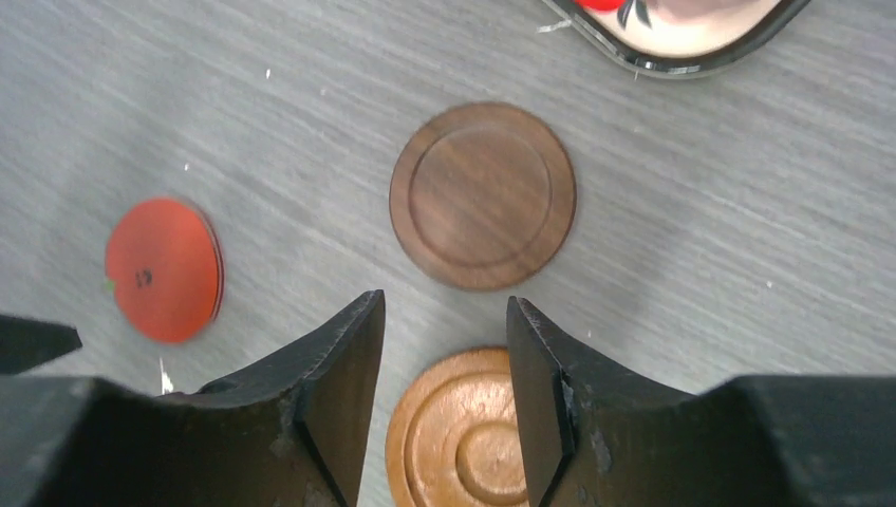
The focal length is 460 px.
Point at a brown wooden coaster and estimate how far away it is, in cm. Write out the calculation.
Pixel: (483, 179)
Endpoints: (482, 102), (482, 289)
Span in the image = 289 − 102 = 187 px
Physical span ≈ 8.9 cm
Distance = focal length × physical span / span in the image = 460 × 8.9 / 187 = 21.9 cm
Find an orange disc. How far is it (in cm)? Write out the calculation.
Pixel: (163, 252)
Endpoints: (142, 203), (191, 337)
Span in the image = √((191 − 142)² + (337 − 203)²) = 143 px
Physical span ≈ 8.6 cm
Distance = focal length × physical span / span in the image = 460 × 8.6 / 143 = 27.7 cm
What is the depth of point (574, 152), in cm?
21.4
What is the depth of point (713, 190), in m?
0.200
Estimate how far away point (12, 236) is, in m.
0.295
